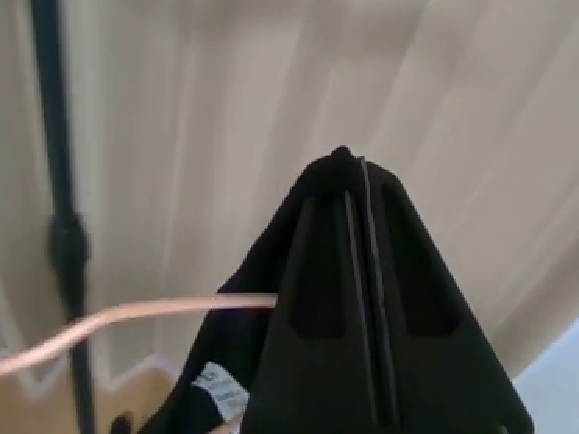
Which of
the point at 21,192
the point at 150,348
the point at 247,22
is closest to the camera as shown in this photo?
the point at 247,22

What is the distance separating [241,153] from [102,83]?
0.195 meters

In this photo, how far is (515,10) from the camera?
539 millimetres

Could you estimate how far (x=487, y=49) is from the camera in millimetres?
574

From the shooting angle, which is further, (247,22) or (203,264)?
(203,264)

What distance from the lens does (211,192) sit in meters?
0.756

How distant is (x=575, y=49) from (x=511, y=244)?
14.67 inches

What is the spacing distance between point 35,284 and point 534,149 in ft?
2.832

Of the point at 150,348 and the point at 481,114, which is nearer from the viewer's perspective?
the point at 481,114

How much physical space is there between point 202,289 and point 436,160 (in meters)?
0.485

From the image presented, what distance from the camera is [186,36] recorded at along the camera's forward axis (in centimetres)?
56.9

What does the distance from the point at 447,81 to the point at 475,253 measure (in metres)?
0.370

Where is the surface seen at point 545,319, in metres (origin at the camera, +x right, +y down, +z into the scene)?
(0.531, 0.212, 1.017)

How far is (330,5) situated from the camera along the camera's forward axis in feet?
1.771

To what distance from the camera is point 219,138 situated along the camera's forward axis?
2.228 ft

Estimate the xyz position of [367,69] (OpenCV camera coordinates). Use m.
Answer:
(0.095, -0.177, 0.597)

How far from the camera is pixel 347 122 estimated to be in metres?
0.655

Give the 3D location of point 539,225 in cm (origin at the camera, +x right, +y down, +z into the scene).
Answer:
(41.7, 1.5, 81.6)

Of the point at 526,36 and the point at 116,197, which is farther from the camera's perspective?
the point at 116,197

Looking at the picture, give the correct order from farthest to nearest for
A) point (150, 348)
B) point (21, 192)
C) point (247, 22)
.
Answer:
1. point (150, 348)
2. point (21, 192)
3. point (247, 22)

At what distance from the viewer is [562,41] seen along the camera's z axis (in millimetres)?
567

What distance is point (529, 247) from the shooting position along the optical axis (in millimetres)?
859

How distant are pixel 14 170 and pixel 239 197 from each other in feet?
1.032
